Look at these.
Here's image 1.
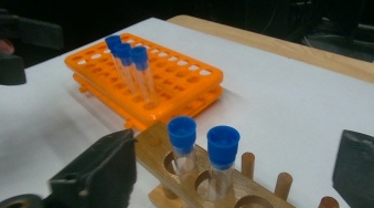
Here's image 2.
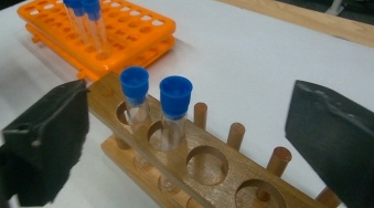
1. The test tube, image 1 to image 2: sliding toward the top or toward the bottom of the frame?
toward the top
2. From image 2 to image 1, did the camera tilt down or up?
up
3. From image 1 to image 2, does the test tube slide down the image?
no
